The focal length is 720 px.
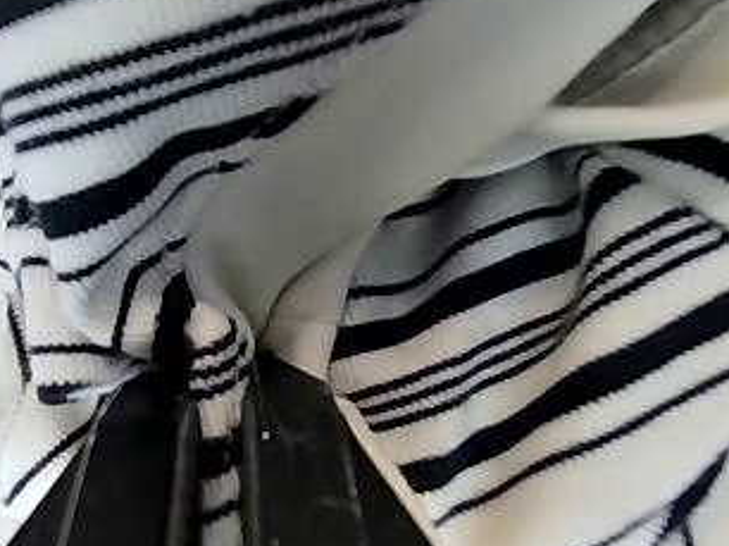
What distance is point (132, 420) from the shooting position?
7.2 centimetres

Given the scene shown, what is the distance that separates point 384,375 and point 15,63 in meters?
0.06

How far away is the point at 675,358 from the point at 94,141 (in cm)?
7.2

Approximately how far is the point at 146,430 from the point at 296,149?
3.3 cm

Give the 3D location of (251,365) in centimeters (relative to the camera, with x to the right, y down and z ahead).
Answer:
(-1.3, 1.1, 8.3)

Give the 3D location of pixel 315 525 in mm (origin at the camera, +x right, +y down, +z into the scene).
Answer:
(-4, 22, 62)

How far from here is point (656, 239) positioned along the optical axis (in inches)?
3.83

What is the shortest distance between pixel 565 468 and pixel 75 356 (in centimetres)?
6.0

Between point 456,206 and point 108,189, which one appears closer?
point 108,189

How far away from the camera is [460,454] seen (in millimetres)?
96

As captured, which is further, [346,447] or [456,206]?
[456,206]

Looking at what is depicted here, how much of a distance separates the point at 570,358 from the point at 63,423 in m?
0.06

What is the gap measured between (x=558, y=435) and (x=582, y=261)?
23mm

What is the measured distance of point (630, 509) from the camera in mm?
91

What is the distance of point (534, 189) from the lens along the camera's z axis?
0.10 m

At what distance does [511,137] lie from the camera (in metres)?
0.09

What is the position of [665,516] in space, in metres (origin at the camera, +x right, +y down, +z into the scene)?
(0.037, 0.030, 0.093)

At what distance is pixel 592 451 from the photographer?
0.09m

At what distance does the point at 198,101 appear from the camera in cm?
6.6

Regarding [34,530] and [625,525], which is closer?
[34,530]

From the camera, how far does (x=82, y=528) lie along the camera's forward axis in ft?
0.19
